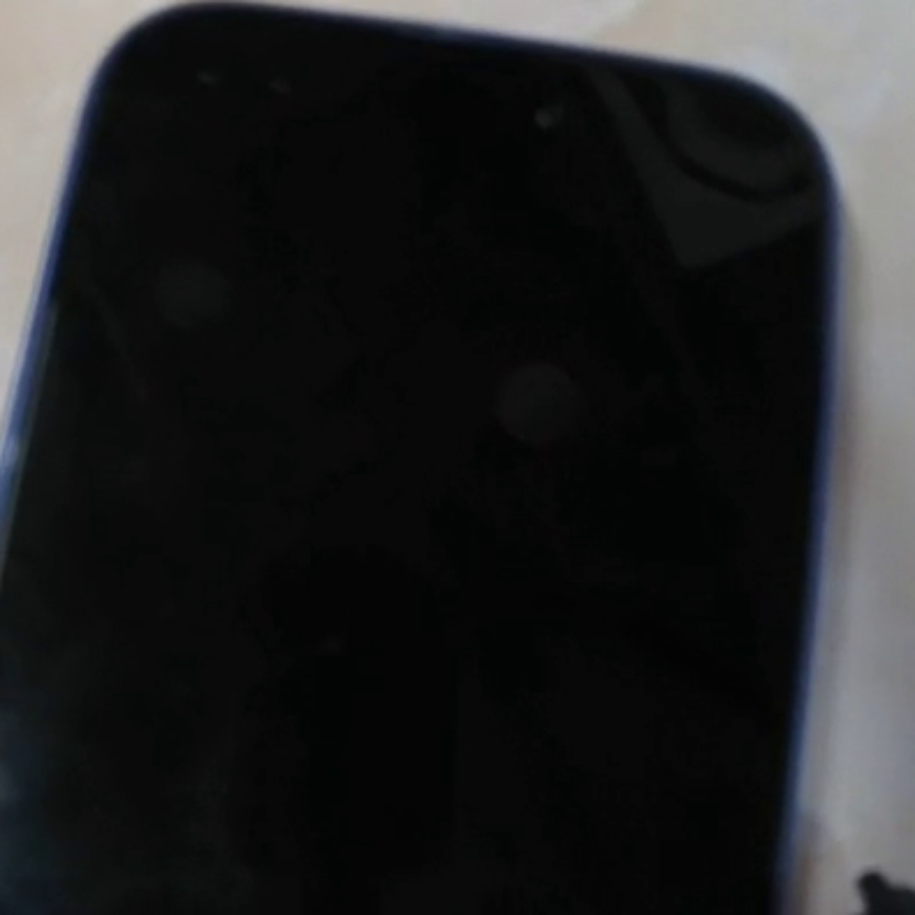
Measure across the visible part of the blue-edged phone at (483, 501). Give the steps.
Real size ≈ 7.1 cm
Endpoints: (2, 450), (813, 537)
Size in pixels = √((813 - 2)² + (537 - 450)²) = 816 px
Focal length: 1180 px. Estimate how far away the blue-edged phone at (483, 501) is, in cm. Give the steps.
Distance from the camera = focal length · real size / size in pixels = 1180 · 7.1 / 816 = 10.3 cm
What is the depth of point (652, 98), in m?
0.107
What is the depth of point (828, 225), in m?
0.103
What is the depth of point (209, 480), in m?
0.100
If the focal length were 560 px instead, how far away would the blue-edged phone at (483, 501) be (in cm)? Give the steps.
Distance from the camera = focal length · real size / size in pixels = 560 · 7.1 / 816 = 4.9 cm
